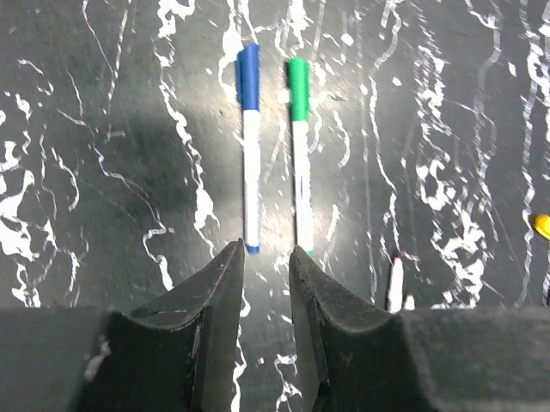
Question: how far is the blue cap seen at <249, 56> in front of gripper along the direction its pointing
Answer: 12.9 cm

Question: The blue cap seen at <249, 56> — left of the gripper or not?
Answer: yes

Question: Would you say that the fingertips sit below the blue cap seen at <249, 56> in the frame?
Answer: yes

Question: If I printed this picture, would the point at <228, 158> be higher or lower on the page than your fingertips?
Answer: higher

